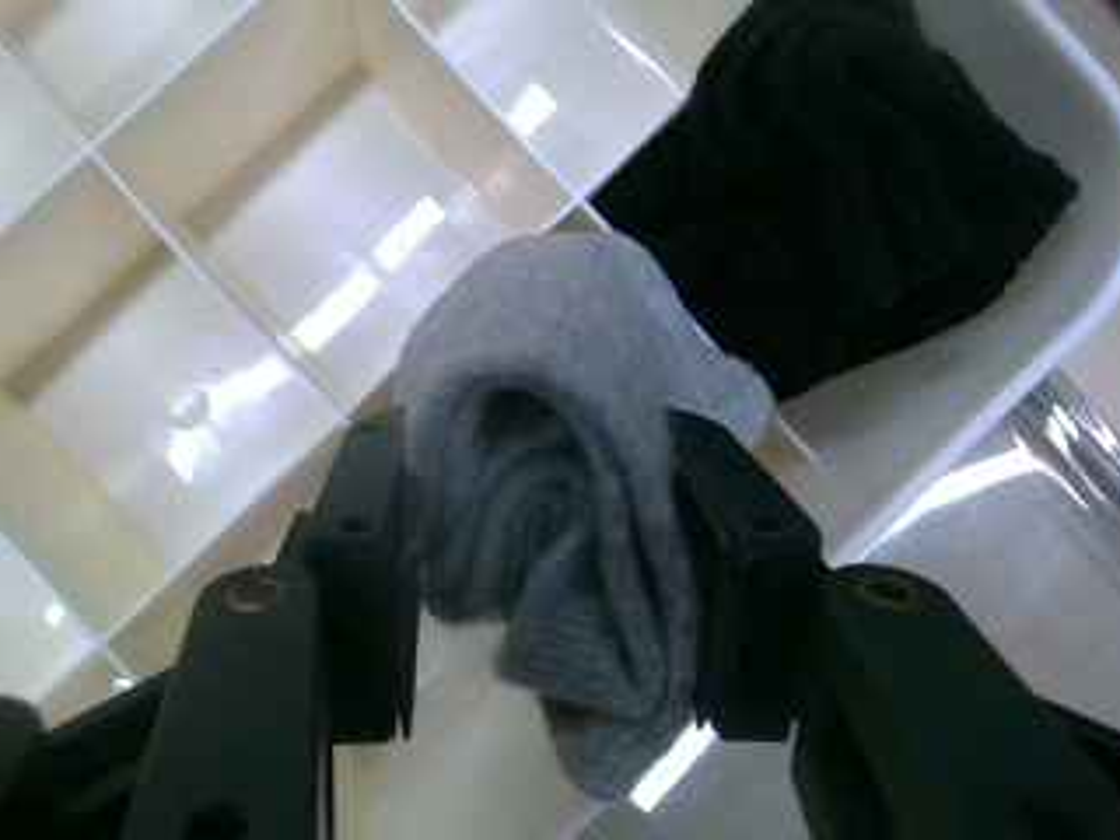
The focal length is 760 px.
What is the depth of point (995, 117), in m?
0.12
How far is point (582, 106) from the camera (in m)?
0.18
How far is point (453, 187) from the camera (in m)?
0.18
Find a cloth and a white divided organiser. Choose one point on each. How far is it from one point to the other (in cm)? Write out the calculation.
Cloth: pixel (838, 201), depth ≈ 11.5 cm
White divided organiser: pixel (106, 218), depth ≈ 15.0 cm
Offset across the image ≈ 12.8 cm
Depth offset = 15.0 - 11.5 = 3.5 cm
Straight-line distance = √(offset across the image² + depth offset²) = √(12.8² + 3.5²) = 13.3 cm
